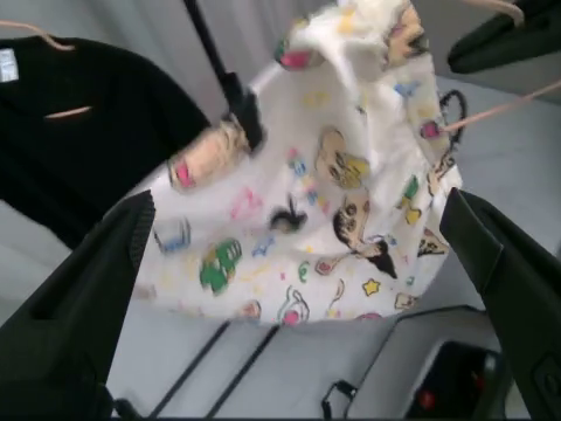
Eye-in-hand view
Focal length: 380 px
- I'm trying to figure out if the spot at pixel x=120, y=133 or the spot at pixel x=209, y=97 is closer to the camera. Which?
- The spot at pixel x=120, y=133
- I'm trying to figure out if the spot at pixel x=166, y=328 or the spot at pixel x=501, y=84 is closer to the camera. Which?
- The spot at pixel x=166, y=328
- I'm trying to figure out if the spot at pixel x=108, y=185 or the spot at pixel x=551, y=80 is closer to the camera. Which?
- The spot at pixel x=108, y=185
